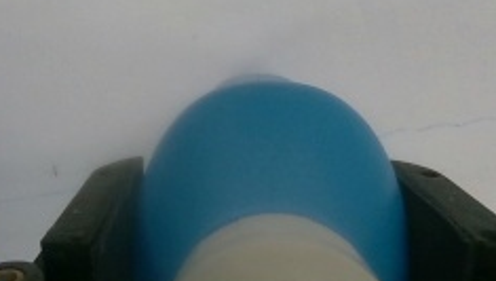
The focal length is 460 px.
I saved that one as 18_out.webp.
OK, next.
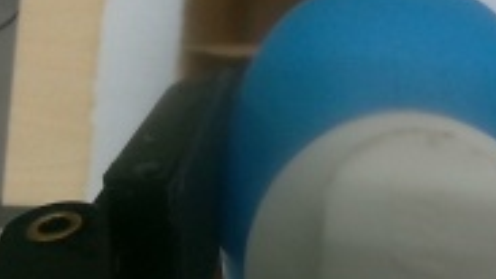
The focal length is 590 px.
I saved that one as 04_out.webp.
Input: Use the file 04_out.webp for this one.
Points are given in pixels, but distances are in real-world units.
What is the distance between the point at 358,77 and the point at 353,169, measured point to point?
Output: 0.8 inches
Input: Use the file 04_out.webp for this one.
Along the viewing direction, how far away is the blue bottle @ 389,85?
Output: 3.1 inches
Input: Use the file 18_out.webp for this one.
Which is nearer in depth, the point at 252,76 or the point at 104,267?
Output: The point at 104,267
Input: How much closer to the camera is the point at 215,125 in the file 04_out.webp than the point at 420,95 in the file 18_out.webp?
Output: 6.1 inches
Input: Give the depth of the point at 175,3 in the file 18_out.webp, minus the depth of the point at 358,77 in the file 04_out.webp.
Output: 6.2 inches
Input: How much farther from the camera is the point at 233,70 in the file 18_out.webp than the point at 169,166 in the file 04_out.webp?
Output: 6.5 inches
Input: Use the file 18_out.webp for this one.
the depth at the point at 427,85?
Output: 9.6 inches
